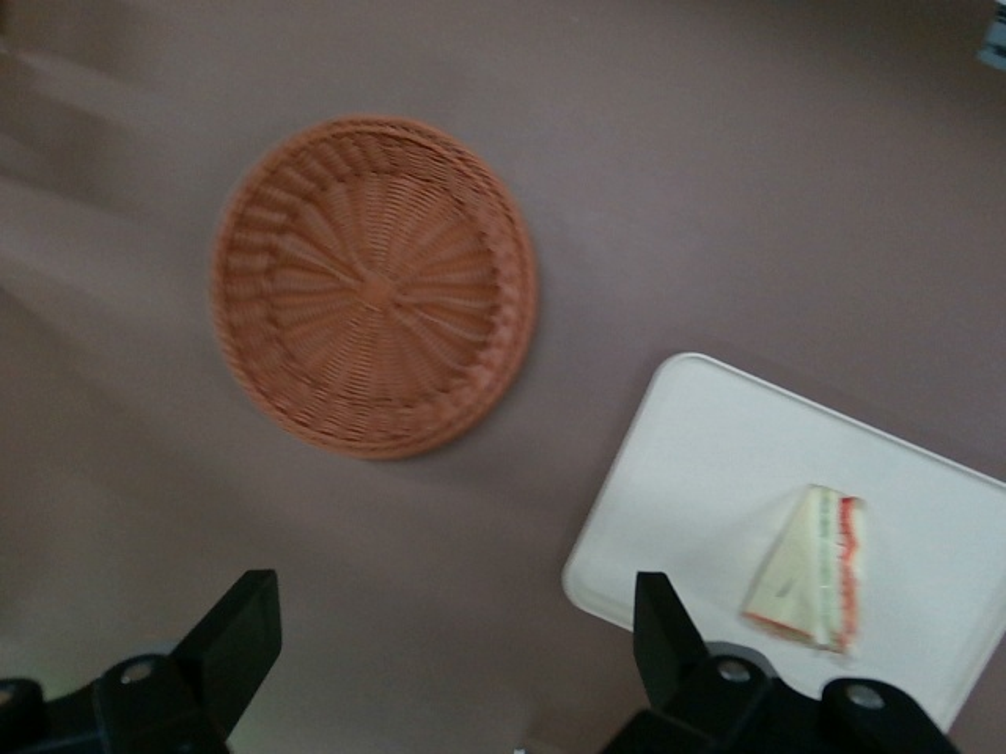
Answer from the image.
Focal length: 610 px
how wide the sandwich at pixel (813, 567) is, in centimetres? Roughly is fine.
8 centimetres.
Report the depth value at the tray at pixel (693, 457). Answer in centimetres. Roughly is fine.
56 centimetres.
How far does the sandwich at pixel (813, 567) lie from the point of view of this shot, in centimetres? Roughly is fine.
56 centimetres.
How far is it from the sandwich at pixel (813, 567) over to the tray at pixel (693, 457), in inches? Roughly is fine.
6 inches.
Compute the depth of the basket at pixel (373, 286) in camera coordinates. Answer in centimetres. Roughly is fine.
56 centimetres.
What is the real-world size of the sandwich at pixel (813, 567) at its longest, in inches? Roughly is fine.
5 inches.
